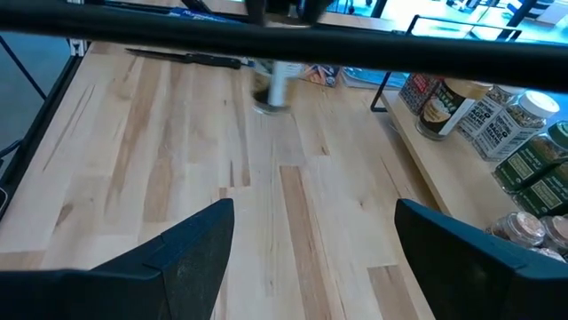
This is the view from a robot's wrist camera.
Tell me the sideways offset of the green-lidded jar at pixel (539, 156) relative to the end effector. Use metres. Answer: Something like 0.316 metres right.
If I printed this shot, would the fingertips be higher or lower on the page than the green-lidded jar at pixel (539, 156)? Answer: In the shot, the fingertips appear lower than the green-lidded jar at pixel (539, 156).
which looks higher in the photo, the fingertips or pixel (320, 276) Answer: In the photo, the fingertips appear higher than pixel (320, 276).
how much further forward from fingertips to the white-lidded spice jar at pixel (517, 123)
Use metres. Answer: Estimated 0.300 metres.
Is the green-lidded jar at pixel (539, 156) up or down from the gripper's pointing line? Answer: Shift down.
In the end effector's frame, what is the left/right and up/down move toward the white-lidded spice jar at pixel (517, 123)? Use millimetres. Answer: It's 311 millimetres right and 34 millimetres down.
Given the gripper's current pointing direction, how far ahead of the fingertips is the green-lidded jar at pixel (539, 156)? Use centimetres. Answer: Estimated 25.7 centimetres.
